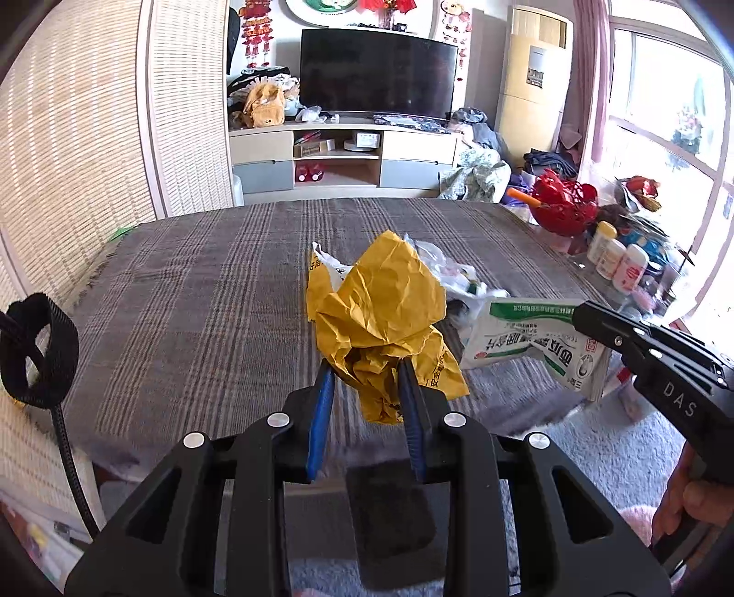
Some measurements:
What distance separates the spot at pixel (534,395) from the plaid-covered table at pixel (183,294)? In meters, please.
0.476

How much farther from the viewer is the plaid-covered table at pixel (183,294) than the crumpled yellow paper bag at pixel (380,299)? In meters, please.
0.237

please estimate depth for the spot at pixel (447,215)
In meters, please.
0.598

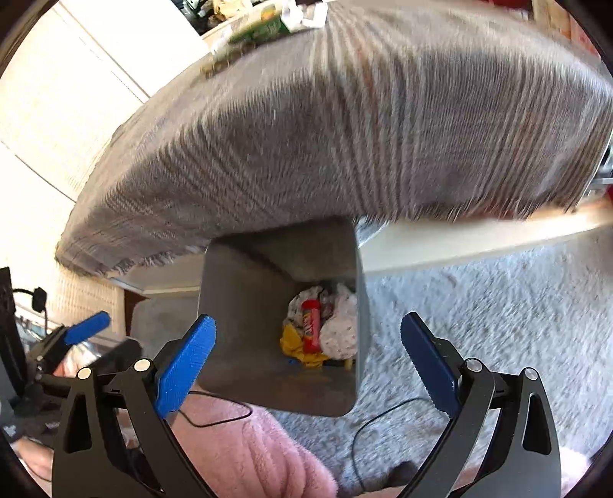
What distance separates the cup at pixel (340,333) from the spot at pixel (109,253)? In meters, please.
0.397

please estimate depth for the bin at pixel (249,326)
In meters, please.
0.342

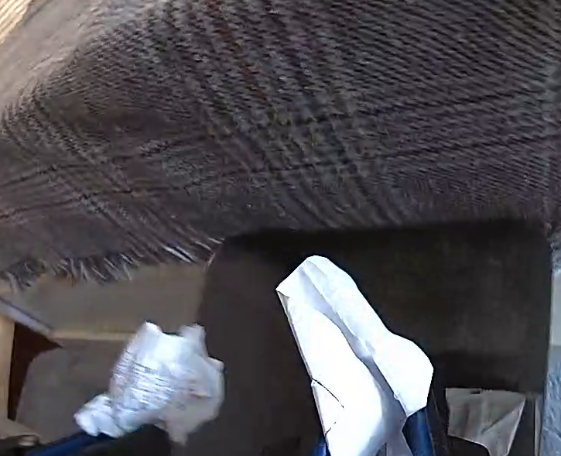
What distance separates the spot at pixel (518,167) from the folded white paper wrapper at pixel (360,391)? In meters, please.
0.111

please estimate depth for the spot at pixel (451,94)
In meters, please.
0.138

